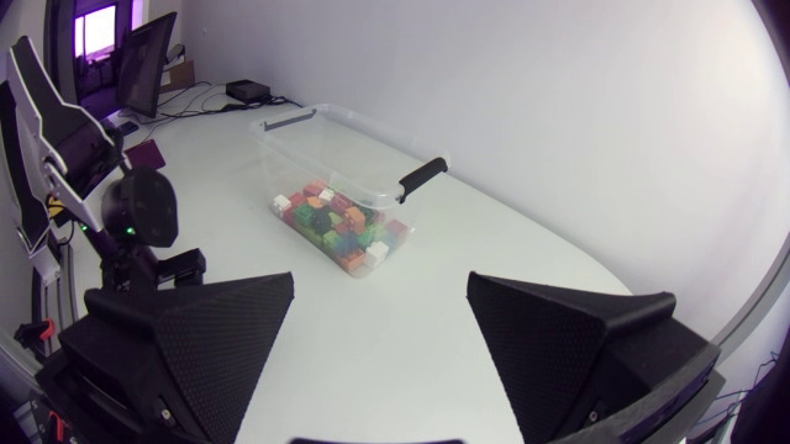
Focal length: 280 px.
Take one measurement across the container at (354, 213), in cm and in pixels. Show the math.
True size ≈ 23.2 cm
Edge pixels: (299, 232), (369, 118)
Size in pixels = √((369 − 299)² + (232 − 118)²) = 134 px
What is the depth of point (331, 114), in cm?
51.9
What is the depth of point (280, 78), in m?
1.05
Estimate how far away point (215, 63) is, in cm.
140.2
